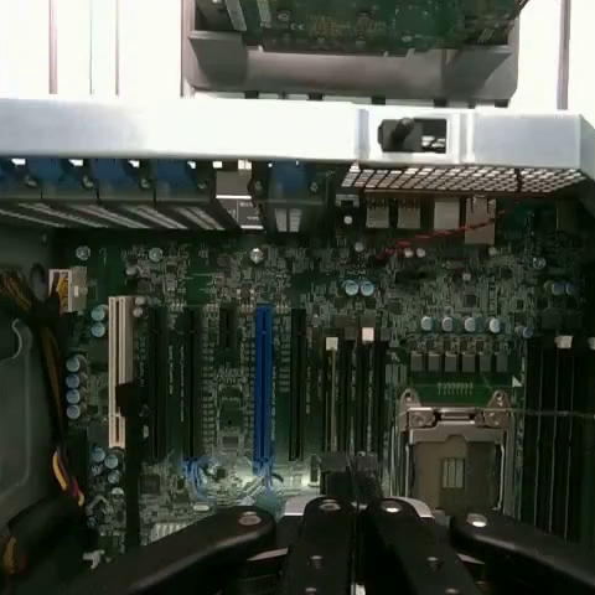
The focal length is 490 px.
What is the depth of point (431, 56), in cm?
29.9
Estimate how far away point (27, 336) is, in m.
0.241
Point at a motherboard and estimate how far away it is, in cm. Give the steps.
Position in the image: (234, 358)
Endpoints: (67, 396), (526, 356)
Size in the image = sqrt((526 - 67)**2 + (396 - 356)**2) = 461 px
True size ~ 27.3 cm
Distance = focal length * true size / size in the image = 490 * 27.3 / 461 = 29.0 cm
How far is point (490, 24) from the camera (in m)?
0.247
